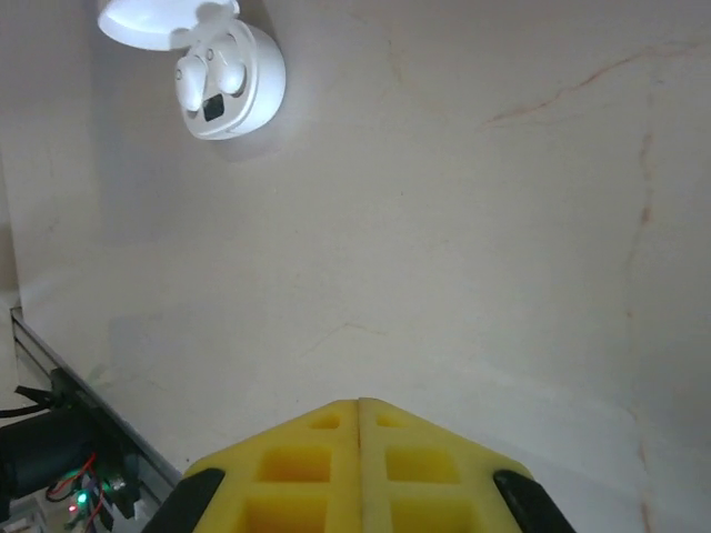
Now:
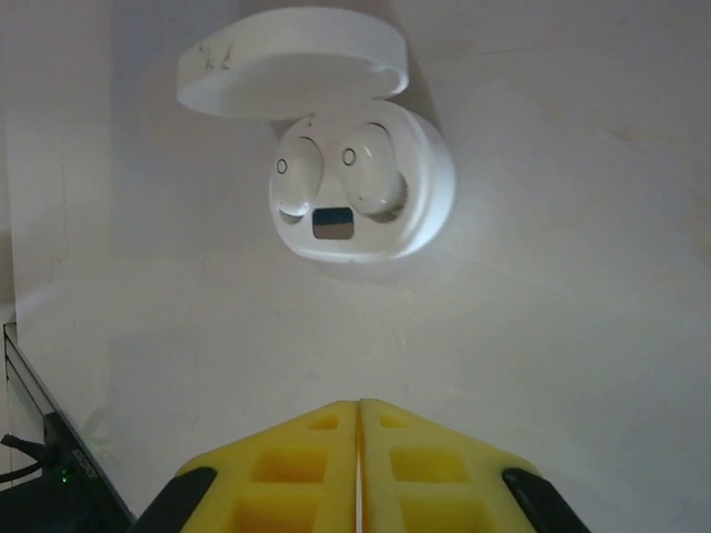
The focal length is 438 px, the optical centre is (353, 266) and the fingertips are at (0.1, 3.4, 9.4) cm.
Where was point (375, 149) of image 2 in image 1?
[227, 51]
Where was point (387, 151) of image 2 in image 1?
[235, 51]
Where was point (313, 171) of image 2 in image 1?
[199, 75]
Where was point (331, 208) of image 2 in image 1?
[211, 97]
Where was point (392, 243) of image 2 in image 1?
[243, 109]
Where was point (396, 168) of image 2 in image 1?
[240, 60]
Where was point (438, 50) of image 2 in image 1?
out of view
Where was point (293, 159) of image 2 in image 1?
[185, 67]
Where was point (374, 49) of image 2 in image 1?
out of view
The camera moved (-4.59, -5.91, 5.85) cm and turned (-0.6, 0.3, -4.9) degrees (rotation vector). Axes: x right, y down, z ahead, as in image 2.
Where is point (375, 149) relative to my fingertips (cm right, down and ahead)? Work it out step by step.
Match in image 1: (227, 51)
Lens distortion: small
Corrected for the turn = (227, 51) rotated by (0.6, -0.3, 4.9) degrees = (243, 35)
Disparity in x = 243 - 375 = -132 px
Pixels from centre = 243 - 353 = -110 px
Depth = (focal length · move right - pixels from centre · move ahead) / disparity = (438 · (-4.59) - (-110) · 5.85) / (-132) = (-2010.42 - (-643.5)) / (-132) = -1366.92 / (-132) = 10.4 cm
Right of the camera = (x - centre x) · depth / focal length = (375 - 353) · 10.4 / 438 = 0.5 cm
Down from the camera = (y - centre y) · depth / focal length = (149 - 266) · 10.4 / 438 = -2.8 cm
From the fingertips = (right, down, depth) - fingertips = (0.5, -2.8, 10.4) - (0.1, 3.4, 9.4) = (0.4, -6.2, 1.0) cm
Between the fingers? no
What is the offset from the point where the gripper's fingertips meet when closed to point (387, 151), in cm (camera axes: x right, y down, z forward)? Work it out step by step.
Match in image 1: (235, 51)
Lens distortion: small
Corrected for the turn = (235, 51) rotated by (0.6, -0.3, 4.9) degrees = (251, 36)
Disparity in x = 251 - 387 = -136 px
Pixels from centre = 251 - 353 = -102 px
Depth = (focal length · move right - pixels from centre · move ahead) / disparity = (438 · (-4.59) - (-102) · 5.85) / (-136) = (-2010.42 - (-596.7)) / (-136) = -1413.72 / (-136) = 10.4 cm
Right of the camera = (x - centre x) · depth / focal length = (387 - 353) · 10.4 / 438 = 0.8 cm
Down from the camera = (y - centre y) · depth / focal length = (151 - 266) · 10.4 / 438 = -2.7 cm
From the fingertips = (right, down, depth) - fingertips = (0.8, -2.7, 10.4) - (0.1, 3.4, 9.4) = (0.7, -6.1, 1.0) cm
Between the fingers? no
